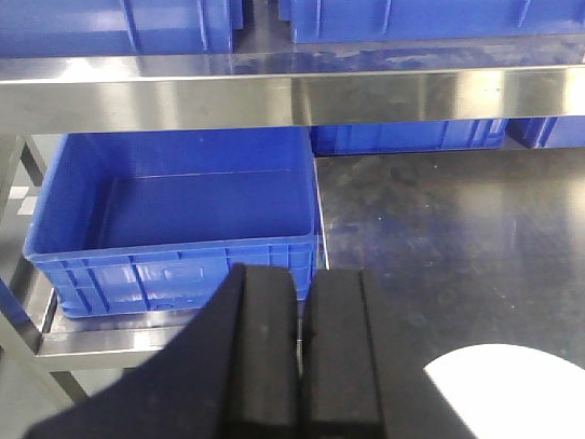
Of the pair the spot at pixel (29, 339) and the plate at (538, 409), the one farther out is the spot at pixel (29, 339).
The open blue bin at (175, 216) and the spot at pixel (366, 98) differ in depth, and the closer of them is the spot at pixel (366, 98).
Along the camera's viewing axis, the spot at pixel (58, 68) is nineteen inches out.
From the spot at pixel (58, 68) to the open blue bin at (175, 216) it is twenty-two inches.
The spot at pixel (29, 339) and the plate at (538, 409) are thirty inches apart.
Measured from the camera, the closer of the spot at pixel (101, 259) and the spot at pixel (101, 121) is the spot at pixel (101, 121).
